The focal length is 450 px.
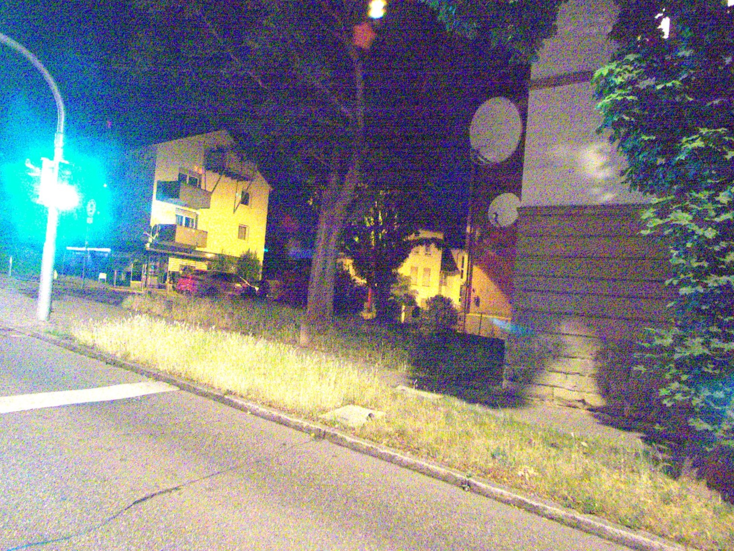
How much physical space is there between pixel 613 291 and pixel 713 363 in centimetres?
300

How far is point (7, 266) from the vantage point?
78.0 feet

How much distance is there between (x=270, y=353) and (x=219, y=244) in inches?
1111

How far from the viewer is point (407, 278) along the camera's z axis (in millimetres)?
39256

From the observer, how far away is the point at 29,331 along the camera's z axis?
8.06 m

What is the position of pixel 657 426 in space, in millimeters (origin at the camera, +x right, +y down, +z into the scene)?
(3997, 1999, 6322)

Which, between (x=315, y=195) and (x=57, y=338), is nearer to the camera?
(x=57, y=338)

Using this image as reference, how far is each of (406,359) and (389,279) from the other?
1297 centimetres

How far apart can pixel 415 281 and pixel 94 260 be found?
26248mm

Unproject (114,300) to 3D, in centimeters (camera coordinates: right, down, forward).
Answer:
(-796, 75, 1402)

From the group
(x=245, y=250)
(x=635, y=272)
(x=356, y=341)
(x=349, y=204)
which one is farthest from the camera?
(x=245, y=250)

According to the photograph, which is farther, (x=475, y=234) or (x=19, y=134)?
(x=19, y=134)

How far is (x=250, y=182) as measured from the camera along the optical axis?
36489 mm

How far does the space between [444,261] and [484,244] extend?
72.6 ft

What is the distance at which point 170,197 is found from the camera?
29278mm

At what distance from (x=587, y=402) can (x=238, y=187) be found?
32662 millimetres

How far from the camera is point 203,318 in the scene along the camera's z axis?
11.6 metres

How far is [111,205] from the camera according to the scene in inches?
1225

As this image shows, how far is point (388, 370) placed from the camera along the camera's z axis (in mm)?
8193

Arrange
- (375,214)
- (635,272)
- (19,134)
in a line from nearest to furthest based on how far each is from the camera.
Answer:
(635,272) < (375,214) < (19,134)

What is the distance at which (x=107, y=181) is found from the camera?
104ft

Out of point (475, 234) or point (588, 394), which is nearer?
point (588, 394)

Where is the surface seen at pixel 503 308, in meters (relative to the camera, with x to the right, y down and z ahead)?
(6.03, 1.40, 20.26)
